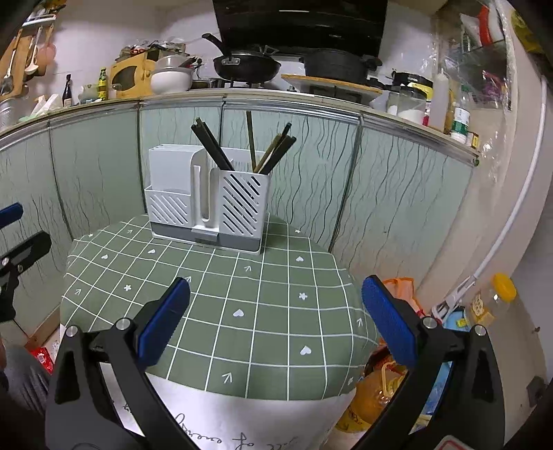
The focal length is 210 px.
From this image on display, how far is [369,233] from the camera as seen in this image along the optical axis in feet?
2.21

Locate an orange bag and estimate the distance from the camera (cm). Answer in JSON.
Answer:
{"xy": [400, 287], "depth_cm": 62.5}

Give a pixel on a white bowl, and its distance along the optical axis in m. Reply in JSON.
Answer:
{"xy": [170, 77], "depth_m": 0.627}

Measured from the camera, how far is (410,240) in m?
0.64

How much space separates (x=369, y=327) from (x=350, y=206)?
0.42m

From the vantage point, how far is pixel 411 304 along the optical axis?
563mm

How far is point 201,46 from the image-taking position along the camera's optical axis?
101.1 cm

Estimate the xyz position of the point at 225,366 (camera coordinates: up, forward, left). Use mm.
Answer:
(-180, 214, 60)

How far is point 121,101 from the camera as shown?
607 millimetres

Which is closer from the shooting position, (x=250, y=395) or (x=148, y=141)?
(x=250, y=395)

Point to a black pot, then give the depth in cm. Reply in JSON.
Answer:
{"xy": [336, 68], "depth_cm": 65.5}

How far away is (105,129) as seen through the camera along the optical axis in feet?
1.93

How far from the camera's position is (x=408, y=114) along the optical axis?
51.5cm

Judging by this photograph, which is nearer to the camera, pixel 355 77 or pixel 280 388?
pixel 280 388

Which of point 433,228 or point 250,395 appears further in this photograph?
point 433,228

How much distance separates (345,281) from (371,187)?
1.205 ft

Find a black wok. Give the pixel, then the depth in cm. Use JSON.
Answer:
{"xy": [247, 66], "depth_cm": 72.3}

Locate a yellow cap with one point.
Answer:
[504, 287]

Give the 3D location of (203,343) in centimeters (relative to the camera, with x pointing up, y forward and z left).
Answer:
(-16.1, 23.5, 9.3)

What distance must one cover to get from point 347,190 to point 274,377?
0.56 metres

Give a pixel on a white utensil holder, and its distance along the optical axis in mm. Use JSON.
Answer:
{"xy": [207, 204], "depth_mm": 372}

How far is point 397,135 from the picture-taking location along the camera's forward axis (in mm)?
513

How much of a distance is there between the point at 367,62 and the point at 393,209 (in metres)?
0.59
